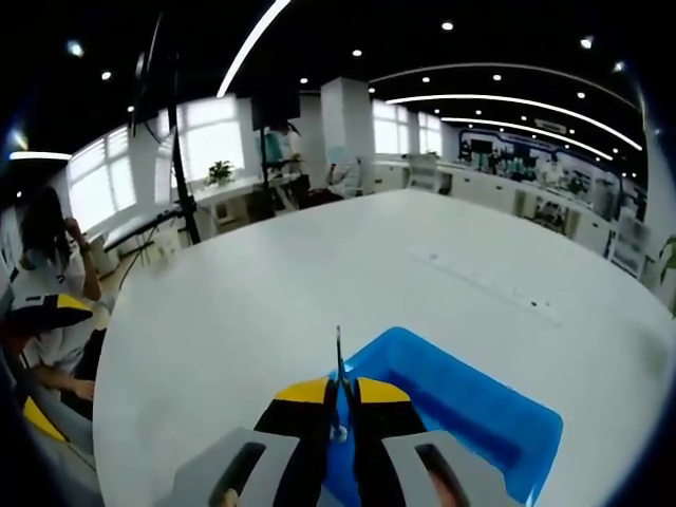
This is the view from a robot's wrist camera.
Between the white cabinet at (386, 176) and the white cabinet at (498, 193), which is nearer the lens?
the white cabinet at (498, 193)
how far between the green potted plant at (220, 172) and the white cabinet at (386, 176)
2299 mm
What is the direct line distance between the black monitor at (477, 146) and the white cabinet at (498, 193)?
3128 mm
